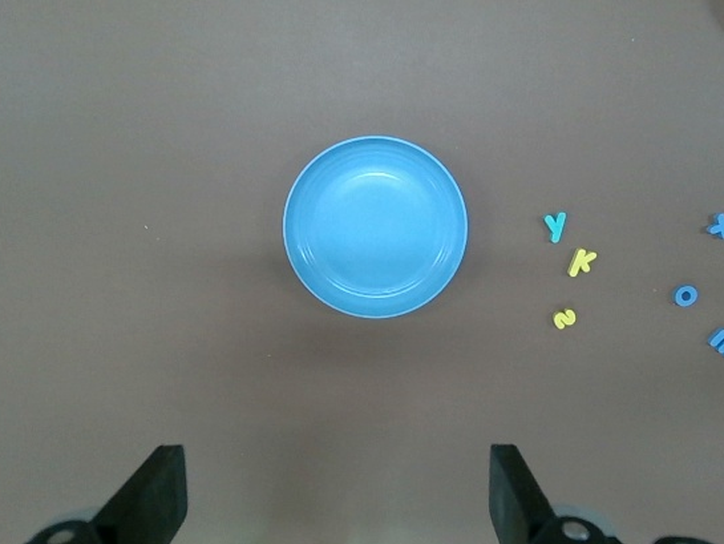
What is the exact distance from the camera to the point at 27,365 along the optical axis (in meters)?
0.625

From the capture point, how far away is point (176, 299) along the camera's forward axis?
1.975 ft

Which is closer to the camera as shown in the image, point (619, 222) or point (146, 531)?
point (146, 531)

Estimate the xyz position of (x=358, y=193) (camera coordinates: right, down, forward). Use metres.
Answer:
(-0.004, -0.085, 0.559)

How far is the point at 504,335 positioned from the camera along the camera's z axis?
60.3 centimetres

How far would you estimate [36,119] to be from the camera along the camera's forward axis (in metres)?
0.557

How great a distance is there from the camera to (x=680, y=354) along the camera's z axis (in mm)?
604

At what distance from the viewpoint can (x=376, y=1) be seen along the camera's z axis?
0.521 meters

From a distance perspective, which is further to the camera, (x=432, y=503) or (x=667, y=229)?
(x=432, y=503)

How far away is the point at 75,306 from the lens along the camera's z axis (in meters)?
0.607

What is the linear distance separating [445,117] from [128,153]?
0.348 meters

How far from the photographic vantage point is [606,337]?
0.601 m

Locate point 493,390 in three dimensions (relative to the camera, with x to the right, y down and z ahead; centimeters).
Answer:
(15.9, 14.2, 62.0)

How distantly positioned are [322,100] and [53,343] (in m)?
0.427

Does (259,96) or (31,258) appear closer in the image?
(259,96)

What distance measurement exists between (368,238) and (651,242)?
0.321 m

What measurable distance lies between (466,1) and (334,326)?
0.379 metres
